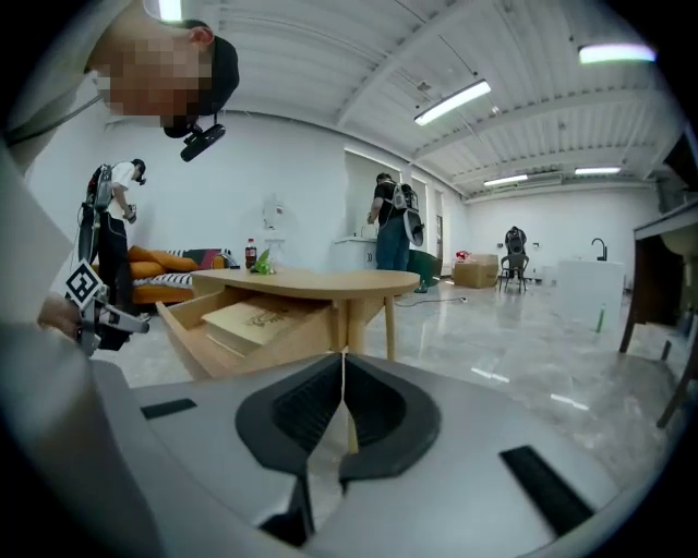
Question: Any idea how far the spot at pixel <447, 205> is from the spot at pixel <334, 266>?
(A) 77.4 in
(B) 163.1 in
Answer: (B)

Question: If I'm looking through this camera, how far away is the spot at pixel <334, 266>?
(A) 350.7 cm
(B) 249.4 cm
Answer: (B)

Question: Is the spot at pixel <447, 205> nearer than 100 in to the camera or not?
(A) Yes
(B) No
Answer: (B)

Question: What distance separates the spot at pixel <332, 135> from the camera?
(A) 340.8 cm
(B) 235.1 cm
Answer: (B)

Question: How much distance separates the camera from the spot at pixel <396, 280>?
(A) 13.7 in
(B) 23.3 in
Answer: (A)

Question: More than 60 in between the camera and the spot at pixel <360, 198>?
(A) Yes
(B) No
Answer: (A)

